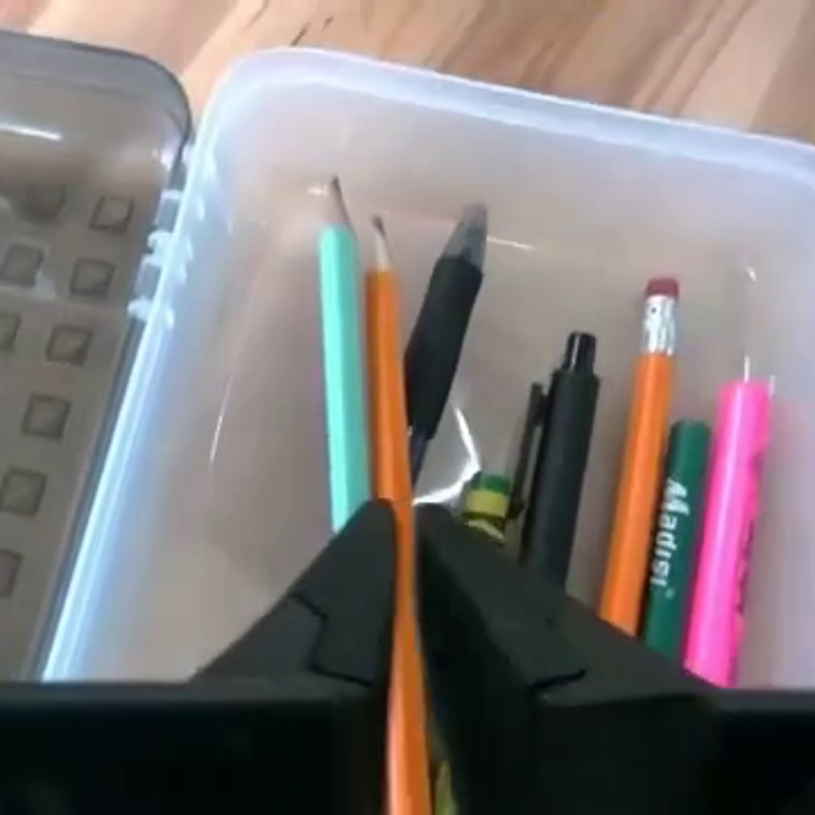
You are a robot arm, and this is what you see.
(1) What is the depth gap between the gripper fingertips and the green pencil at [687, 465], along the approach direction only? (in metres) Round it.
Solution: Estimated 0.04 metres.
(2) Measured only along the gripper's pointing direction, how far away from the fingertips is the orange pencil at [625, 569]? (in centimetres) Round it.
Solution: Approximately 3 centimetres.
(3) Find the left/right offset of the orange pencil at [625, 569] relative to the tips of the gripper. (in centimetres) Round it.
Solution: I'd say 4 centimetres to the right.
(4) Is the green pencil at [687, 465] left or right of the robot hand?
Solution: The answer is right.
